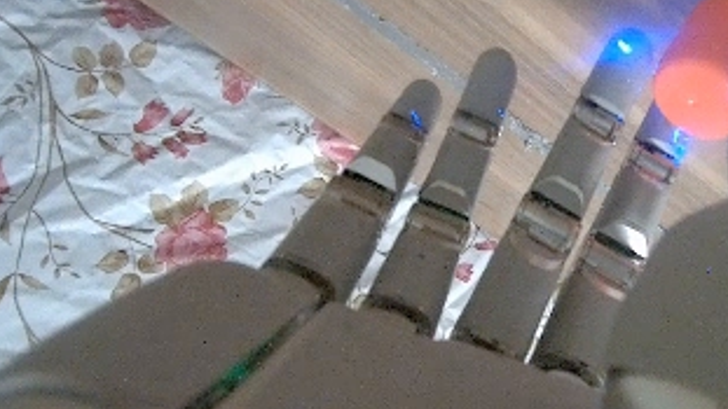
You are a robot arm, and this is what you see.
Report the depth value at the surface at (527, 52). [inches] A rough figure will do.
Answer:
Around 8in
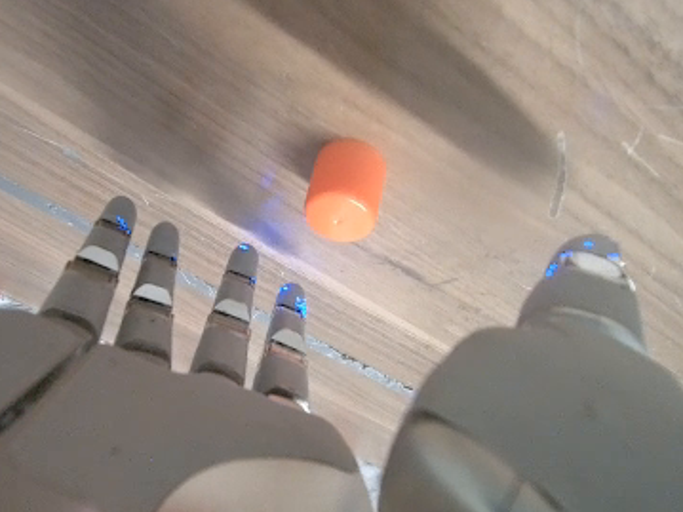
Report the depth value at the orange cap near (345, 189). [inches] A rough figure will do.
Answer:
Around 6in
